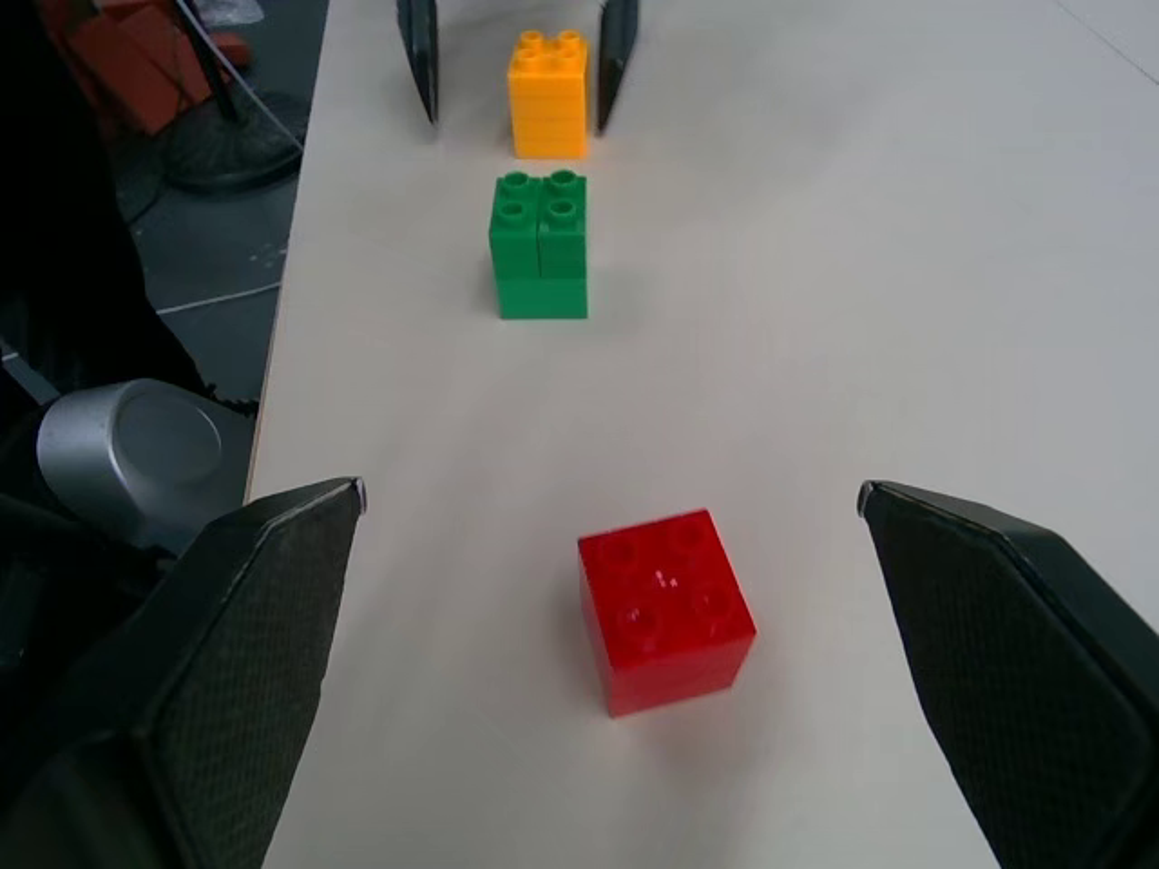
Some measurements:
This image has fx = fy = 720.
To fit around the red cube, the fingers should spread 3.3 centimetres.
